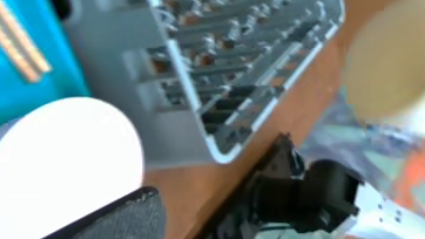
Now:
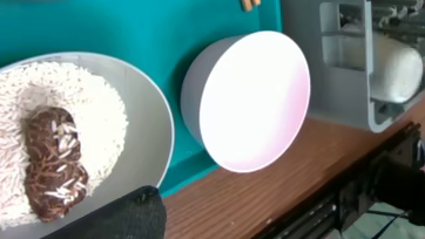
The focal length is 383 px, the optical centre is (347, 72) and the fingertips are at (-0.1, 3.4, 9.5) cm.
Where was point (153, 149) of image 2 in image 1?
out of view
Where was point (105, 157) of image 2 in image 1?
out of view
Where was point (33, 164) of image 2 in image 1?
out of view
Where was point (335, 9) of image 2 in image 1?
[141, 55]
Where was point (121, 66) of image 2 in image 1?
out of view
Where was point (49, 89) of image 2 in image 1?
out of view
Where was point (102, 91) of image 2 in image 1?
out of view
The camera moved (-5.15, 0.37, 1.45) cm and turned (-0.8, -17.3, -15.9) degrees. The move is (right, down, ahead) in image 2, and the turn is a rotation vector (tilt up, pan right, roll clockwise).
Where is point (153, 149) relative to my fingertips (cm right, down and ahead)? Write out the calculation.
Match in image 1: out of view, so can't triangulate
Depth ≈ 26.0 cm
Right of the camera = (x - centre x) · depth / focal length = (153 - 347) · 26.0 / 383 = -13.2 cm
Down from the camera = (y - centre y) · depth / focal length = (149 - 72) · 26.0 / 383 = 5.2 cm
From the fingertips = (right, down, depth) - fingertips = (-13.2, 5.2, 26.0) - (-0.1, 3.4, 9.5) = (-13.1, 1.8, 16.5) cm
If I closed now, would that point be between the fingertips? no
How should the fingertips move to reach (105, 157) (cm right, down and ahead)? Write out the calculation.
Match in image 1: out of view, so can't triangulate
Depth ≈ 25.7 cm
Right of the camera ≈ -16.5 cm
Down from the camera ≈ 5.8 cm
From the fingertips = (right, down, depth) - fingertips = (-16.5, 5.8, 25.7) - (-0.1, 3.4, 9.5) = (-16.4, 2.4, 16.2) cm
If I closed now, would that point be between the fingertips? no
